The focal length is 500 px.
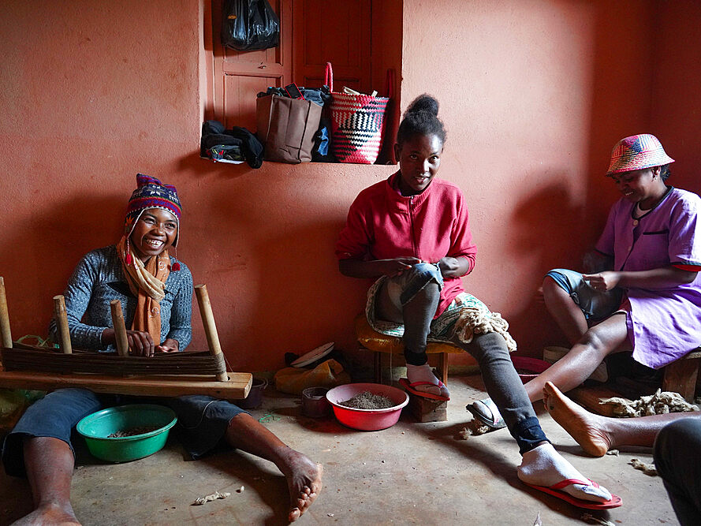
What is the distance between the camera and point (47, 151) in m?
2.60

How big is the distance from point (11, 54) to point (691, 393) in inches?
156

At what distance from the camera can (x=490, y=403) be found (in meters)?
2.37

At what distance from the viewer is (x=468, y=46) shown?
3.05m

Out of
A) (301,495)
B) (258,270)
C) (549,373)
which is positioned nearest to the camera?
(301,495)

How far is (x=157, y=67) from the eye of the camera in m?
2.71

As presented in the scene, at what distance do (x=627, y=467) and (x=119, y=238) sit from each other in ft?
8.75

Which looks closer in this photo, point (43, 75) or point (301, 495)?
point (301, 495)

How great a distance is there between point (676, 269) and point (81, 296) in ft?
9.58

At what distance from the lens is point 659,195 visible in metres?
2.79

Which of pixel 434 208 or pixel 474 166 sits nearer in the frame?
pixel 434 208

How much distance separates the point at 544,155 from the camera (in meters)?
3.23

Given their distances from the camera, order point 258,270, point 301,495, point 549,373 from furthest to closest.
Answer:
point 258,270
point 549,373
point 301,495

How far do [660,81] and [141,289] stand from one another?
3.38 m

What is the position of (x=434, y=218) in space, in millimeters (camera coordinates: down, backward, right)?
(-239, -2659, 446)

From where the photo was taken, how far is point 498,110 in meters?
3.14

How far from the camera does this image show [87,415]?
2013mm

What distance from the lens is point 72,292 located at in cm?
223

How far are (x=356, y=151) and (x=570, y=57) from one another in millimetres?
1519

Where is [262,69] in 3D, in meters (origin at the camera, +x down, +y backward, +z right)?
(-1.22, -3.14, -0.56)

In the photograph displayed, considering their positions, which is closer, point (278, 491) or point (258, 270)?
point (278, 491)

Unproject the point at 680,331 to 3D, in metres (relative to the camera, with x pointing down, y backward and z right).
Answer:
(0.35, -2.59, 1.68)

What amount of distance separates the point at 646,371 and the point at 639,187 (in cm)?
102
